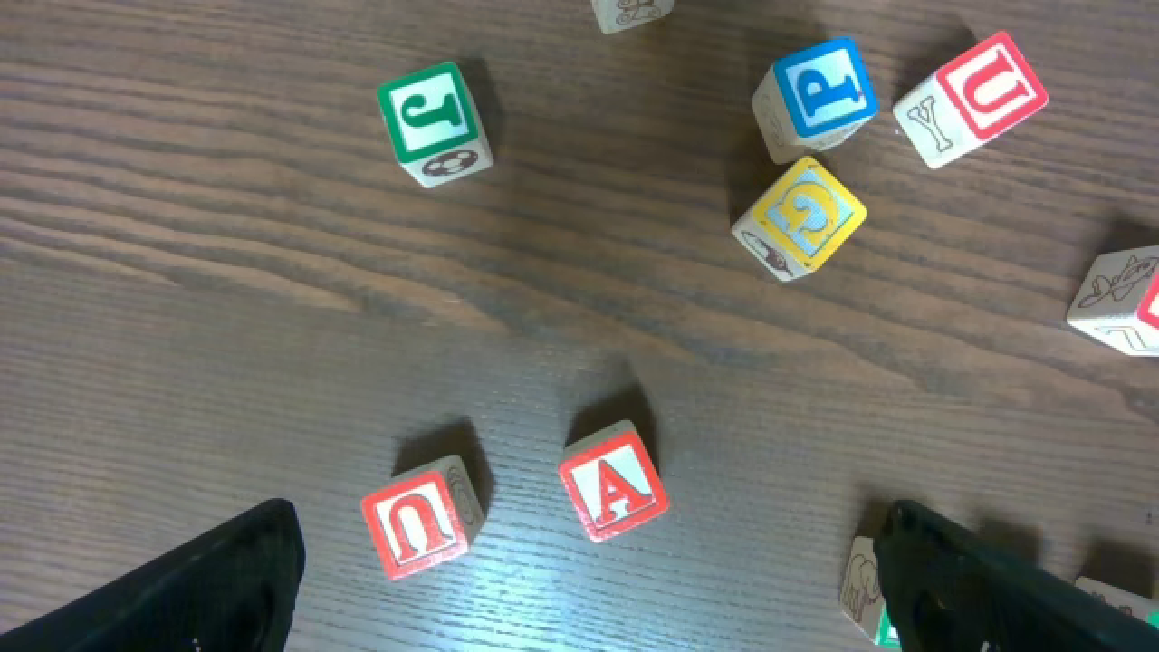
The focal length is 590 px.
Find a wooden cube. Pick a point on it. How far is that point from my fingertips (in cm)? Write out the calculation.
Where the fingertips would meet: at (578, 535), depth ≈ 9.5 cm
Wooden cube: at (806, 216), depth ≈ 20.0 cm
Forward = object depth - fingertip depth = 20.0 - 9.5 = 10.5 cm
Right of the fingertips ≈ 7.7 cm
Down from the fingertips ≈ -7.1 cm
Distance = sqrt(forward^2 + right^2 + down^2) = sqrt(10.5^2 + 7.7^2 + (-7.1)^2) = 14.8 cm
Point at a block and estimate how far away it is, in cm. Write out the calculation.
Location: (984, 91)
Edges: (946, 65), (992, 138)
Span in pixels = sqrt((992 - 946)^2 + (138 - 65)^2) = 86 px
True span ≈ 2.9 cm
Depth = focal length * true span / span in pixels = 590 * 2.9 / 86 = 19.9 cm
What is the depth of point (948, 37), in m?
0.231
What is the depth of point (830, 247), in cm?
20.0
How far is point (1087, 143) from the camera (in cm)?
22.9
